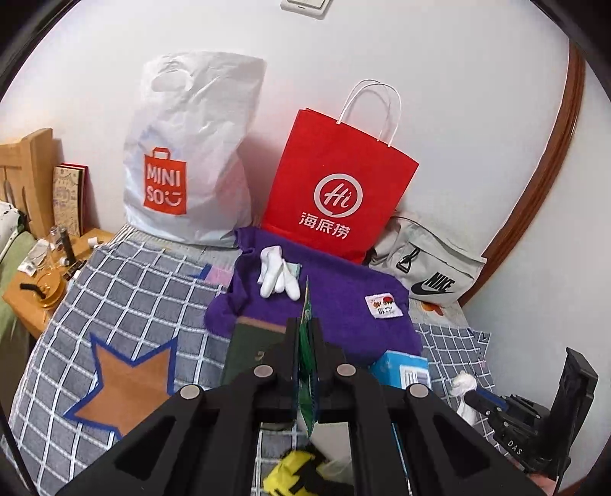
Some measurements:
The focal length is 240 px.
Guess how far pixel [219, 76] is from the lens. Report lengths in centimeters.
It's about 20.0 cm away.
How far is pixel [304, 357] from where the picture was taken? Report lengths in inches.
The camera is 3.9 in from pixel [304, 357].
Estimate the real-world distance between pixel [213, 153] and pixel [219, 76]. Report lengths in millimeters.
I get 107 mm.
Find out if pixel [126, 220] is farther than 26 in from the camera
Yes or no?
No
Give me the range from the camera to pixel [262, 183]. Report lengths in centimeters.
That's 49.4 cm.
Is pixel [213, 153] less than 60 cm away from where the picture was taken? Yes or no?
Yes
